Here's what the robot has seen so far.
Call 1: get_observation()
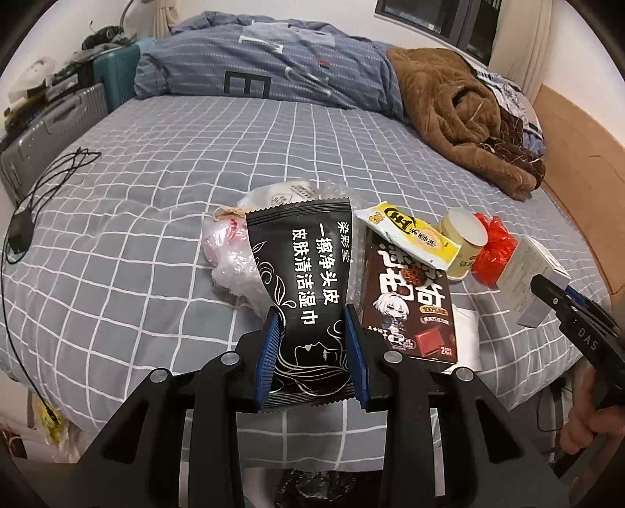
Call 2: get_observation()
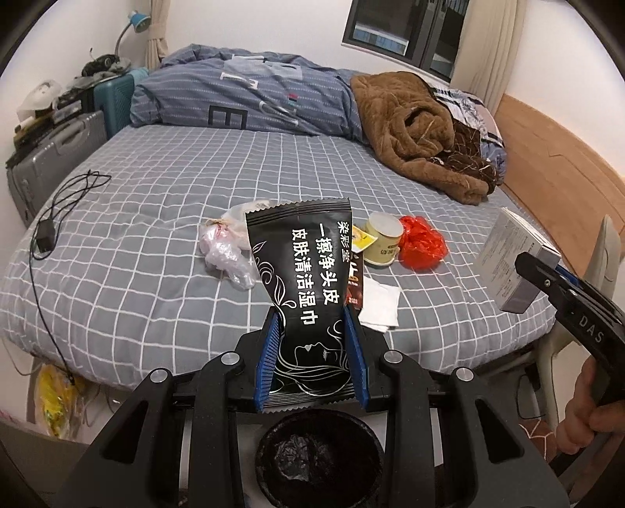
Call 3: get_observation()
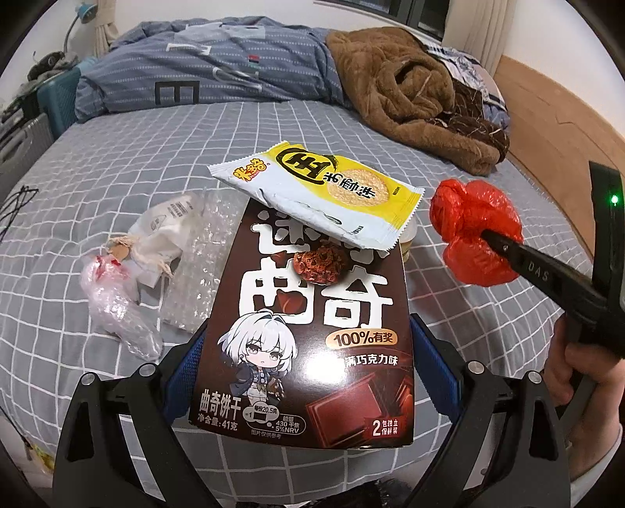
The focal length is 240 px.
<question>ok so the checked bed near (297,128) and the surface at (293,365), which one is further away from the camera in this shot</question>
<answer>the checked bed near (297,128)</answer>
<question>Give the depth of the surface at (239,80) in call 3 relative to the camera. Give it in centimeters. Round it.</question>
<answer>56 cm</answer>
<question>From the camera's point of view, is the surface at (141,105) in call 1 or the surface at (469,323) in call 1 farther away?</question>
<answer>the surface at (141,105) in call 1</answer>
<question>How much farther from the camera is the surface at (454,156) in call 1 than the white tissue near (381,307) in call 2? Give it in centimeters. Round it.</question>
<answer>24 cm</answer>
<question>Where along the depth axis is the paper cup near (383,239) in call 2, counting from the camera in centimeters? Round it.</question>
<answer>38 cm</answer>
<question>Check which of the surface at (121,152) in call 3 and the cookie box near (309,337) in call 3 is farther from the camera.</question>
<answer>the surface at (121,152) in call 3</answer>
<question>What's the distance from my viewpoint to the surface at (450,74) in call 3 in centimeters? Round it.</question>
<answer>61 cm</answer>
